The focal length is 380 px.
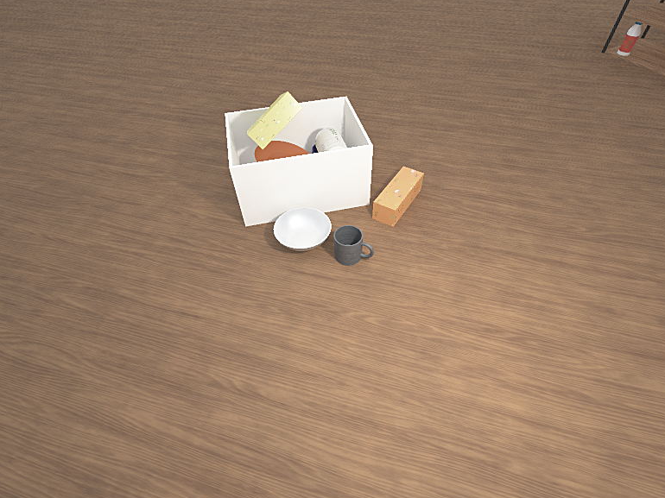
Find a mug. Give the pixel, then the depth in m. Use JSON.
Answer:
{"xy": [350, 252], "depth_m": 1.023}

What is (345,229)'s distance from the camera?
106.2 cm

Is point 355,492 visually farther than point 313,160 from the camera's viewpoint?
No

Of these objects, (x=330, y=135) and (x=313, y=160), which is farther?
(x=330, y=135)

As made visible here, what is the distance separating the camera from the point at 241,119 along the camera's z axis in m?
1.229

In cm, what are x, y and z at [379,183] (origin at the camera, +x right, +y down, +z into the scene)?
(16.1, -22.6, 130.1)

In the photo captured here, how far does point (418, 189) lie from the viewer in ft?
4.071

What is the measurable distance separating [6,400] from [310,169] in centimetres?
89.8

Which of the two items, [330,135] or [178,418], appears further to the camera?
[330,135]

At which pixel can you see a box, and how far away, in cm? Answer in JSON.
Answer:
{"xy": [274, 120], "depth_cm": 105.2}

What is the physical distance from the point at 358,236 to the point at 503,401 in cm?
52.6

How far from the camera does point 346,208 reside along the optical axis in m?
1.220

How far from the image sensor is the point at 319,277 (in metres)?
1.040

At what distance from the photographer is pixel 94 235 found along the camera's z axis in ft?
3.846

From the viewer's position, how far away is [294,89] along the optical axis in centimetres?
177.7

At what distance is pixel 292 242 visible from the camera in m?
1.122

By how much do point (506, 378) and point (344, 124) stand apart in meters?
0.936

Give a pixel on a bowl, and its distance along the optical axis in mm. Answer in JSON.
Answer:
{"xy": [302, 229], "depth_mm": 1159}

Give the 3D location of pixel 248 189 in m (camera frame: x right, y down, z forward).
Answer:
(-0.239, -0.170, 1.079)

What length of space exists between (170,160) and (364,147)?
788 millimetres
